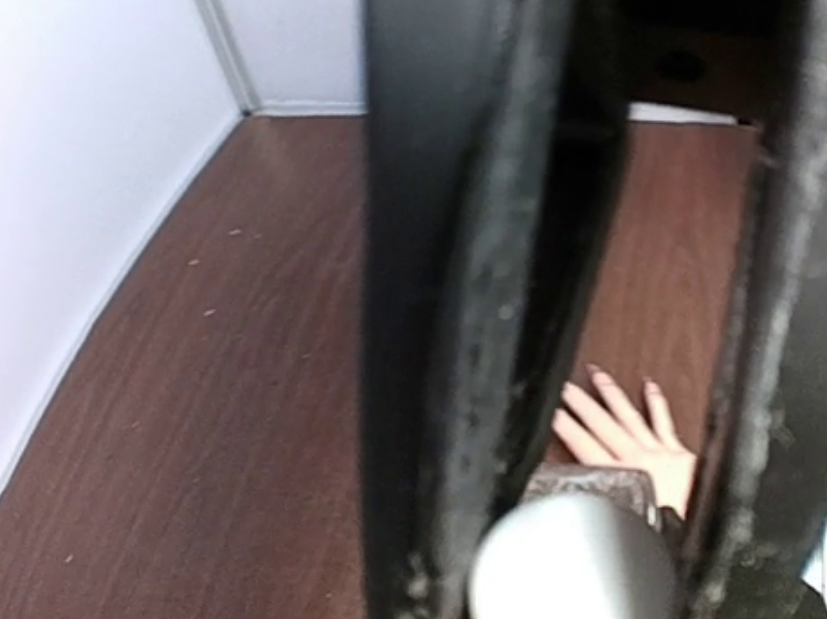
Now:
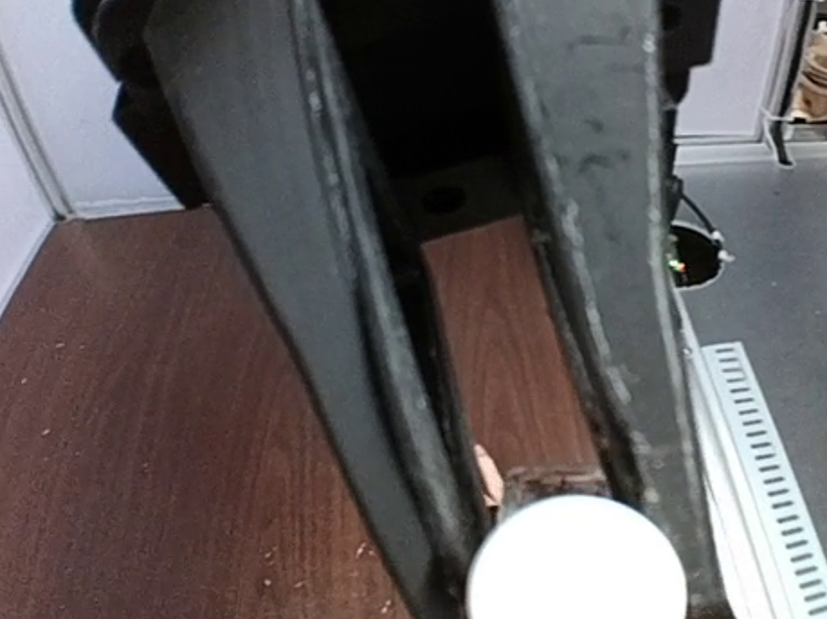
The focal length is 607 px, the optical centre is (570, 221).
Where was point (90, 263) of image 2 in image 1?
[275, 158]
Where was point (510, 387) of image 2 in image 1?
[692, 330]
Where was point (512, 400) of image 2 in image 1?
[692, 343]
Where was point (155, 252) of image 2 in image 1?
[343, 153]
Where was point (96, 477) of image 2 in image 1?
[253, 361]
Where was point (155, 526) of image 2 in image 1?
[306, 416]
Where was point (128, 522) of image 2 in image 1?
[279, 408]
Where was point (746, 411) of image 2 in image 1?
out of view
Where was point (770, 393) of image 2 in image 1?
out of view
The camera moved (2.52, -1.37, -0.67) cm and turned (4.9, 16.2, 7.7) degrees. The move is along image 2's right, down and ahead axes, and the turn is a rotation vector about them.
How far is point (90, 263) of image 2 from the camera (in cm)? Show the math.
In image 1: (275, 158)
Lens distortion: too large to triangulate
Estimated depth ≈ 57.7 cm
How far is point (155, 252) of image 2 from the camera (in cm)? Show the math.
In image 1: (343, 153)
Lens distortion: too large to triangulate
Estimated depth ≈ 59.6 cm
